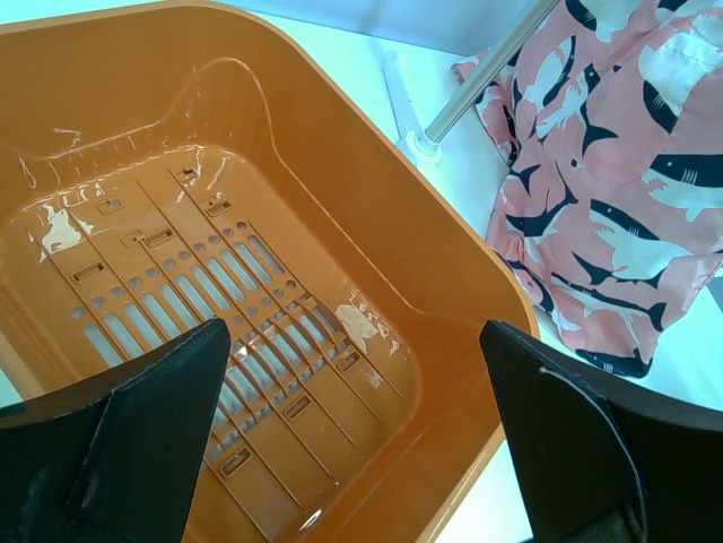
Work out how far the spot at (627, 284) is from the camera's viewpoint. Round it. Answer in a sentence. The distance from the camera to the spot at (627, 284) is 46 cm.
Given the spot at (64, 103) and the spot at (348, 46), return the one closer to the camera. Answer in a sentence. Of the spot at (64, 103) and the spot at (348, 46), the lower depth value goes to the spot at (64, 103).
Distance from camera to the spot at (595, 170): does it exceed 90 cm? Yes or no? No
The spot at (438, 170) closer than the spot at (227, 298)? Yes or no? No
